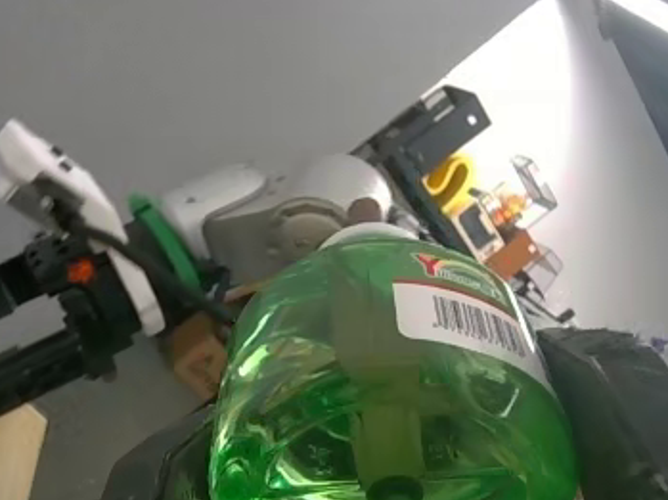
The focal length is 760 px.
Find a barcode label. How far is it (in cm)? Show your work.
Pixel: (431, 313)
Edge pixels: (395, 301), (533, 346)
Size in the image = sqrt((533 - 395)^2 + (346 - 301)^2) = 145 px
Physical size ≈ 1.8 cm
Distance = focal length * physical size / size in the image = 760 * 1.8 / 145 = 9.4 cm
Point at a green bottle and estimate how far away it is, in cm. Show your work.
Pixel: (393, 468)
Edge pixels: (211, 490), (538, 358)
Size in the image = sqrt((538 - 211)^2 + (490 - 358)^2) = 353 px
Physical size ≈ 4.1 cm
Distance = focal length * physical size / size in the image = 760 * 4.1 / 353 = 8.8 cm
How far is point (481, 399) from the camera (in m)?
0.086
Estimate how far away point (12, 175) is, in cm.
32.3
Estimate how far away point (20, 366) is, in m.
0.348
